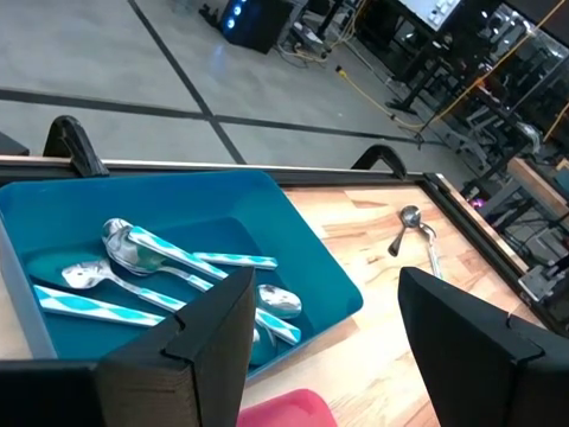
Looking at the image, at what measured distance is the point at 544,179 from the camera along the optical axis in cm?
197.2

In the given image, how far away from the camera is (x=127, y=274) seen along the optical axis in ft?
1.06

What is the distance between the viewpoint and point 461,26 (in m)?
4.35

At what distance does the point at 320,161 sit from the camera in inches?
106.87

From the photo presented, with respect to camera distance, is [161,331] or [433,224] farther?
[433,224]

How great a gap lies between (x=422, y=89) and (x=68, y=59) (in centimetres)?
419.1

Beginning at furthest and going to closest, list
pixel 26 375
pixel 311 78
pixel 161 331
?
1. pixel 311 78
2. pixel 161 331
3. pixel 26 375

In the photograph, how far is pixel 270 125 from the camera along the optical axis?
8.809 ft

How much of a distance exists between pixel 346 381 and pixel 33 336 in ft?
0.89

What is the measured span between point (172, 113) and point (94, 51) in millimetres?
565

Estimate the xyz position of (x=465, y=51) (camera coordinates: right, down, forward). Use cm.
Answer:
(208.7, -186.6, 437.0)

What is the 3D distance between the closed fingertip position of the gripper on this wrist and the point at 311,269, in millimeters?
290

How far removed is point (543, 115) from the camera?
4.09 metres

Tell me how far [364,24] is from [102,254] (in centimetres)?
576.5

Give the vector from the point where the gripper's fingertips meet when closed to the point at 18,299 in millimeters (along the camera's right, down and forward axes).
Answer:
(-185, 36, 141)

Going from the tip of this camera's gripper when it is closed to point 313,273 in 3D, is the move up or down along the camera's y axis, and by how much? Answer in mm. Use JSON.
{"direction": "down", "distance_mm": 42}

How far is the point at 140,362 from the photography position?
57mm

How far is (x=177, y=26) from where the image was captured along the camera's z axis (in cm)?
303.3

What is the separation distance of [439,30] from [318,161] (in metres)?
3.05

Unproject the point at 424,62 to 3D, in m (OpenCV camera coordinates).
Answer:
(1.770, -1.901, 4.788)

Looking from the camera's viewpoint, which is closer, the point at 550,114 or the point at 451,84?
the point at 550,114

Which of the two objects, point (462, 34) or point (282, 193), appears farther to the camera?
point (462, 34)

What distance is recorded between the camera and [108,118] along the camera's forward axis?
183.4 cm

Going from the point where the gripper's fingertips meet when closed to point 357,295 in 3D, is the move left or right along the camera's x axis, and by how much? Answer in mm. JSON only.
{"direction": "right", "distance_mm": 58}

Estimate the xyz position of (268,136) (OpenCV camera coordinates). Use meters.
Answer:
(-0.104, -0.507, 2.562)

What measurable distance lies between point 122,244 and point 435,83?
17.352 feet

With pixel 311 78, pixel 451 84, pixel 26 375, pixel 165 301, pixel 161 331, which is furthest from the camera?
pixel 451 84
